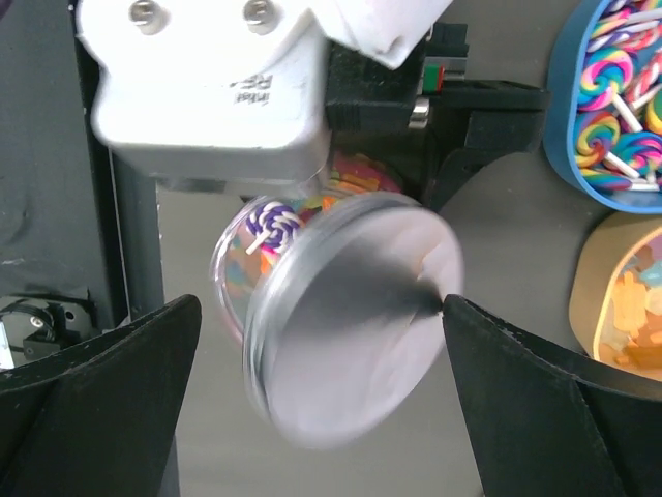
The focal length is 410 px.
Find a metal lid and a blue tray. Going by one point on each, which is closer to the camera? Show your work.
Metal lid: pixel (343, 337), depth ≈ 13.6 cm
Blue tray: pixel (566, 64), depth ≈ 17.0 cm
Compare the depths: 13.6 < 17.0
Closer: metal lid
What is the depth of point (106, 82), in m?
0.070
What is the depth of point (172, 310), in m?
0.127
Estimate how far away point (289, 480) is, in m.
0.324
